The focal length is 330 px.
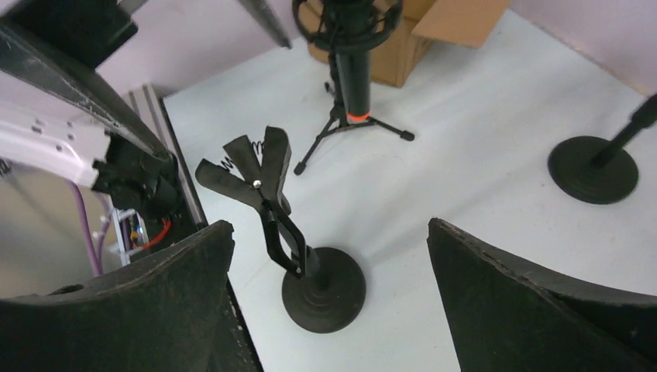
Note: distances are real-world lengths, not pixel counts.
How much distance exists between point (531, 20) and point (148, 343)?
0.807m

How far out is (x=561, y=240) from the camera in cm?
43.3

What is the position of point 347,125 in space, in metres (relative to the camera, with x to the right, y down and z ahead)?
(0.027, -0.102, 0.556)

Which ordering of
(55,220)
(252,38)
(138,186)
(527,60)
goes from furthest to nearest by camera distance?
(252,38) → (527,60) → (55,220) → (138,186)

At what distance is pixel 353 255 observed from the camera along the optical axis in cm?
45.9

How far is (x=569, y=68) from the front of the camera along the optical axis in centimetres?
57.5

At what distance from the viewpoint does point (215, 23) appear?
26.10 inches

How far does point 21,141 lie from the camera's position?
1.148ft

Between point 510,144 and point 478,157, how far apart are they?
5.8 cm

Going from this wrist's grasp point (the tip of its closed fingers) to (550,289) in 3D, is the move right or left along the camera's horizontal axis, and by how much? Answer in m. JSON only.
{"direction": "right", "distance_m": 0.048}

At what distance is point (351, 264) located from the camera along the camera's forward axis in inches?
17.44

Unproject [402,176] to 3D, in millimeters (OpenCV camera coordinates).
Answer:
(109, -17, 510)

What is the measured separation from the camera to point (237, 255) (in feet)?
1.573

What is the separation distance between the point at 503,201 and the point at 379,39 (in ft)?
1.029

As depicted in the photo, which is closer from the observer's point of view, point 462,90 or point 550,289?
point 550,289

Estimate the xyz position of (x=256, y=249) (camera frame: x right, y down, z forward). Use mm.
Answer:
(-107, 90, 480)

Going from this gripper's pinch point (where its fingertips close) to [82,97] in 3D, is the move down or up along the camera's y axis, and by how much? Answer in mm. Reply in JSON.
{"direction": "up", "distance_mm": 60}

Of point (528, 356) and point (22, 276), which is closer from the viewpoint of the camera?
point (528, 356)

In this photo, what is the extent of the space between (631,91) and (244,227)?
0.656 meters

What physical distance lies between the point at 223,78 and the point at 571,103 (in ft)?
2.067

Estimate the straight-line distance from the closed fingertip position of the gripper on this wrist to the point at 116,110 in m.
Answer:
0.128

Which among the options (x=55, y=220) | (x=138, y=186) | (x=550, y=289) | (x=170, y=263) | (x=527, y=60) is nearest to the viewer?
(x=550, y=289)

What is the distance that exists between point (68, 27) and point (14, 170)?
64.1cm

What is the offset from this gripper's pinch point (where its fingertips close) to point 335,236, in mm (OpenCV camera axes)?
(6, 53, 326)

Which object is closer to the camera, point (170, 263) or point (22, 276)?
point (170, 263)

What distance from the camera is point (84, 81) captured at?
0.166m

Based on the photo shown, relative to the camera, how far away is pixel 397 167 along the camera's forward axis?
20.46 inches
